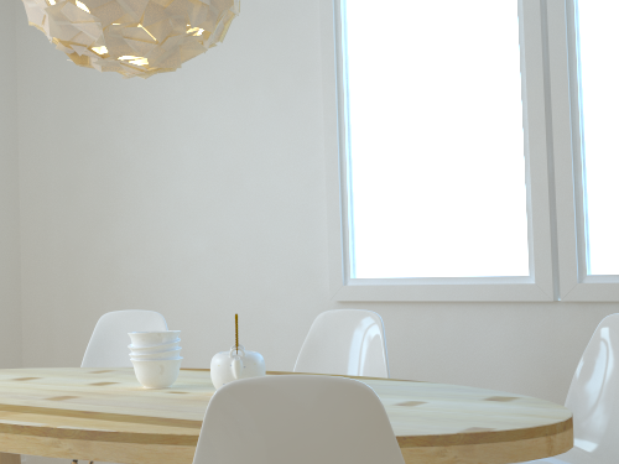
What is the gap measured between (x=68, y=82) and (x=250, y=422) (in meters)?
4.00

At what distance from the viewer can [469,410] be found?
2.55 m

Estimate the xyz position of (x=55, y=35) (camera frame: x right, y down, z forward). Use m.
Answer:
(-0.66, -0.52, 2.80)

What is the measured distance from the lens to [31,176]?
5.56 meters

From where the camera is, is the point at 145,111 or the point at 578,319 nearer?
the point at 578,319

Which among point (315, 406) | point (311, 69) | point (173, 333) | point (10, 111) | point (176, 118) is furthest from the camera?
point (10, 111)

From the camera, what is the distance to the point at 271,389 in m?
1.71

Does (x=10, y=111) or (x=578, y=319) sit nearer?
(x=578, y=319)

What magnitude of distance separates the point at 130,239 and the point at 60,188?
54 centimetres

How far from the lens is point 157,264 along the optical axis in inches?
201

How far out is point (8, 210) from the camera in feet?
18.1

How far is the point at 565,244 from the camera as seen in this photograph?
4.06m

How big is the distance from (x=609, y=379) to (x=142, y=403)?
137cm

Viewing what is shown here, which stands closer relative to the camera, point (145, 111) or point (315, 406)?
point (315, 406)

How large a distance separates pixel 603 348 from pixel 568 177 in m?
0.93

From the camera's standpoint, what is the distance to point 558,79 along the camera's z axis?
4066mm

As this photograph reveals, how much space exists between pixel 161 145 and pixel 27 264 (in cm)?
107

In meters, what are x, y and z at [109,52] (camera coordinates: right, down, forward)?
(-0.52, -0.47, 2.81)

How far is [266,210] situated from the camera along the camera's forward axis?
478 centimetres

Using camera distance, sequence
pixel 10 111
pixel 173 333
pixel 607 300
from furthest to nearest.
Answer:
1. pixel 10 111
2. pixel 607 300
3. pixel 173 333

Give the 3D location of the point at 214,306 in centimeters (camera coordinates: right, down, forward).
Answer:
(-43, 33, 493)

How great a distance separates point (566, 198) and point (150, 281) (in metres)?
2.01

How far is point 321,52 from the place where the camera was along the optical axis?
15.0ft
